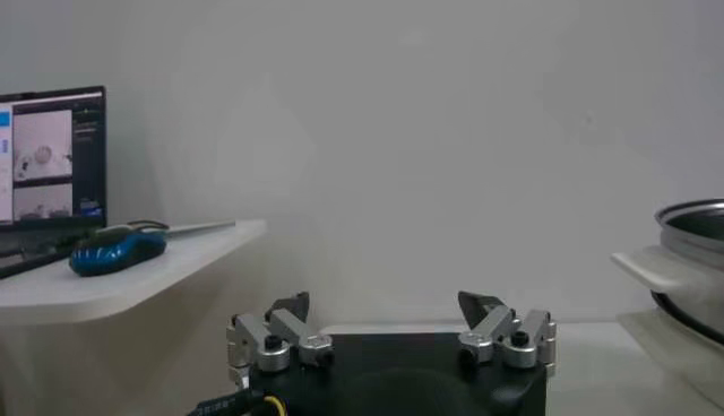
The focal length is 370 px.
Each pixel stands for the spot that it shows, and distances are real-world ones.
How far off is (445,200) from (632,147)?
0.956 feet

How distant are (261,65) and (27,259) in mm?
435

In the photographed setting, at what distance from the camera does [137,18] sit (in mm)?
675

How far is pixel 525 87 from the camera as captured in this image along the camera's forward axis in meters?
0.575

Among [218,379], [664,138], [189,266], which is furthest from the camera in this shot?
[218,379]

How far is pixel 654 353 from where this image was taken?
28.0 cm

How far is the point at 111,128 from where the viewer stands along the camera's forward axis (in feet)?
2.339

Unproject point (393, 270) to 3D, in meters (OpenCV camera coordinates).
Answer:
(0.049, 0.104, 0.657)

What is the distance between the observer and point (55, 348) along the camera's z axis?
81.4 cm

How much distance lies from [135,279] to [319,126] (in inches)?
15.87

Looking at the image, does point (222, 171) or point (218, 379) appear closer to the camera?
point (222, 171)

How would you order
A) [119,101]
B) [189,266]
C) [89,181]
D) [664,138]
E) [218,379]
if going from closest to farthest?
[189,266], [664,138], [89,181], [119,101], [218,379]

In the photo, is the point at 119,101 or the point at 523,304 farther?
the point at 119,101

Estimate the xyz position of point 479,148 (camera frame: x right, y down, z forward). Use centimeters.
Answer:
(18.4, -10.2, 60.1)

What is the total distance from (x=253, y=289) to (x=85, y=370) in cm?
46.0

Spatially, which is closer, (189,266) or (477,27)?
(189,266)

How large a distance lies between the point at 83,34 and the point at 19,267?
0.529 metres

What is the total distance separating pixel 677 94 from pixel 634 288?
0.300m

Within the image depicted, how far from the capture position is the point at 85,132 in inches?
24.05

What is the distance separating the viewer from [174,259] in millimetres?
382

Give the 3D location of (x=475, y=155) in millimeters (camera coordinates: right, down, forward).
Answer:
(179, -91, 603)

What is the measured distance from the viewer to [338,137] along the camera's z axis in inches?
25.15

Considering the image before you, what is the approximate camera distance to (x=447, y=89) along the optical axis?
0.597 metres
